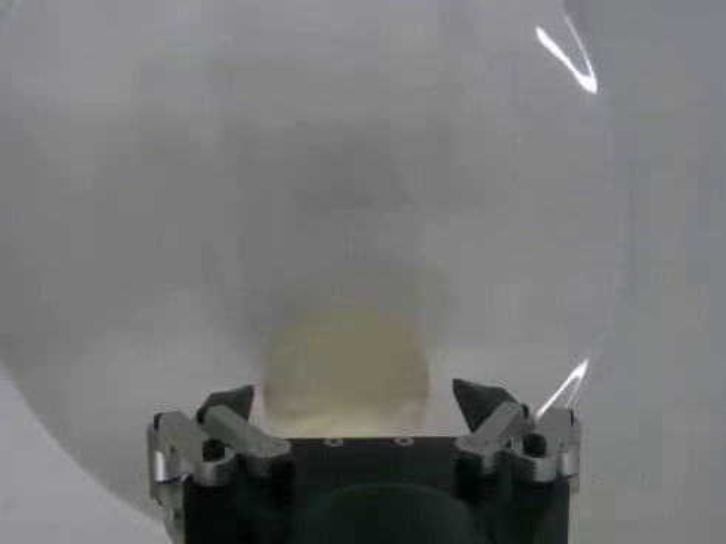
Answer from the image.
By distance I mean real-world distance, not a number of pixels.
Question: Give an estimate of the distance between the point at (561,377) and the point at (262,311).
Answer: 18.1 cm.

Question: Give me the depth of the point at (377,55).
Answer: 24.4 cm.

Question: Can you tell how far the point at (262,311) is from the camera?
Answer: 23.3 cm.

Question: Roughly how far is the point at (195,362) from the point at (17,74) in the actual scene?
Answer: 13.7 cm.

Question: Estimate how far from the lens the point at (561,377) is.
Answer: 29.3 cm.

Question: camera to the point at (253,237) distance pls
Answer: 23.0 cm.

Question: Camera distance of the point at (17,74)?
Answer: 17.9 cm.

